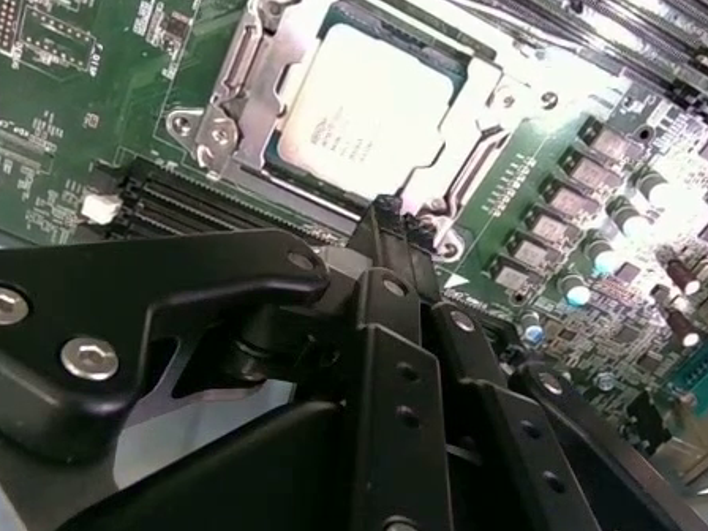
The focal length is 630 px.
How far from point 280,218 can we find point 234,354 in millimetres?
104

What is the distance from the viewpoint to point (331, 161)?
0.614 feet

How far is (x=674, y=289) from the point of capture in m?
0.218

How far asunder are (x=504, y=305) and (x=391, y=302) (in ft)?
0.387

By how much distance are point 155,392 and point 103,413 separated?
0.026 meters

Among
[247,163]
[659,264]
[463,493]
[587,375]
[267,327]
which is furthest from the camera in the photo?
[587,375]

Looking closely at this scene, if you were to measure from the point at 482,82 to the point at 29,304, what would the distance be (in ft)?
0.455

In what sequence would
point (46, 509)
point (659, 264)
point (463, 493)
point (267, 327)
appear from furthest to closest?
point (659, 264) > point (267, 327) > point (463, 493) > point (46, 509)

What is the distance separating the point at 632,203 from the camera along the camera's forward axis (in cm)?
20.2

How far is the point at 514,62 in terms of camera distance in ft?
0.587

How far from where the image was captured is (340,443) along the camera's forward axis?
79mm

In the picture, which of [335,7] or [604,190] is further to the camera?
[604,190]

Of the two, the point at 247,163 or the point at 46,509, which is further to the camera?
the point at 247,163

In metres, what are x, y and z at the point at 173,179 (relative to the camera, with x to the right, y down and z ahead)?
(-0.057, -0.027, 0.196)

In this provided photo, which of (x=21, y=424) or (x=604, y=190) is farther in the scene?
(x=604, y=190)

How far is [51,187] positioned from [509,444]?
0.173m

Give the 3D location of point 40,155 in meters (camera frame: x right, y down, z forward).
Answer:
(-0.099, -0.035, 0.196)

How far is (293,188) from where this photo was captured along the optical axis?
0.636 feet

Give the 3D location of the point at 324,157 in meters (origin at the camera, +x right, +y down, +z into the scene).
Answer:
(-0.009, -0.032, 0.187)

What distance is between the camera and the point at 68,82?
184mm

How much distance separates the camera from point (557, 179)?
0.647 feet

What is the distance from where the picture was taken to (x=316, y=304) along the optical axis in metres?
0.112

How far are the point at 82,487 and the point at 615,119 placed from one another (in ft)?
0.575
